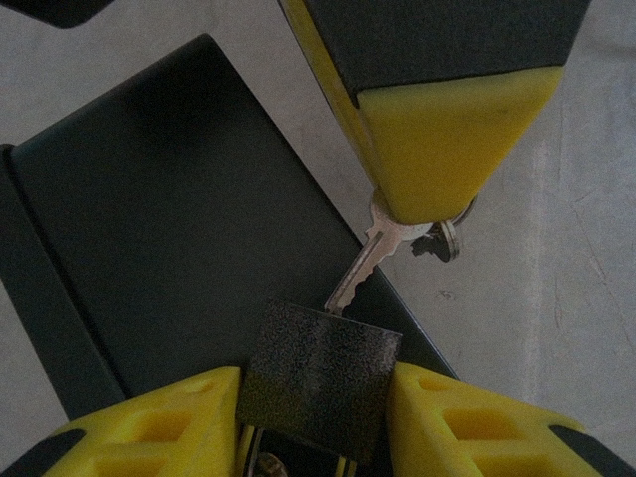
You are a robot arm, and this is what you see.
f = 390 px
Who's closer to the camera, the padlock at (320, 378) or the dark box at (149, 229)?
padlock
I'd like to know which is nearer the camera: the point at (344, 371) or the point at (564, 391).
point at (344, 371)
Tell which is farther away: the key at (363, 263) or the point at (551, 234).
point at (551, 234)
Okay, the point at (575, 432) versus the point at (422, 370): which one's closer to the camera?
point at (575, 432)
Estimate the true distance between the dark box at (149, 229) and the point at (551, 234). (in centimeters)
26.3
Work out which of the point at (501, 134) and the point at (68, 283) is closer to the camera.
point at (501, 134)
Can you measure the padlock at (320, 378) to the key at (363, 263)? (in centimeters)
2.8
